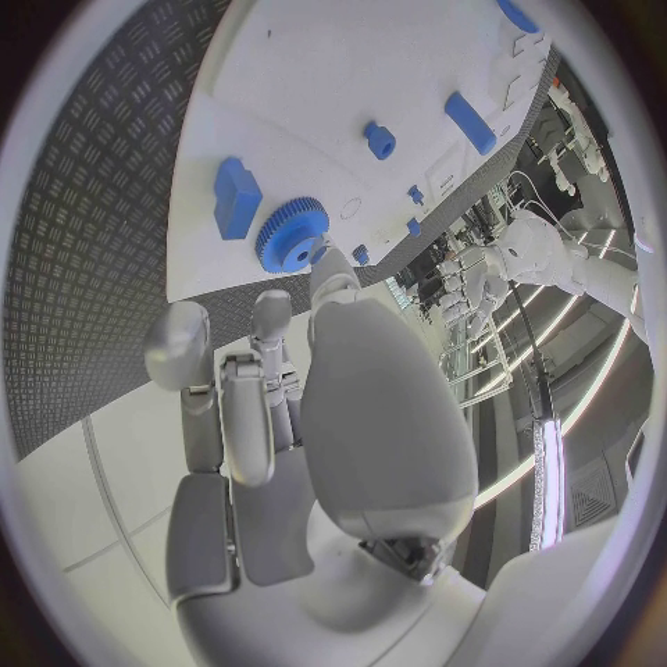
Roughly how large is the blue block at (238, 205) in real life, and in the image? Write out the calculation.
True span ≈ 3.1 cm
Edges: (238, 159), (238, 239)
Apparent span = 239 - 159 = 80 px
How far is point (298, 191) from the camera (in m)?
0.11
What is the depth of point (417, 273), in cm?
170.5
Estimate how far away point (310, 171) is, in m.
0.10
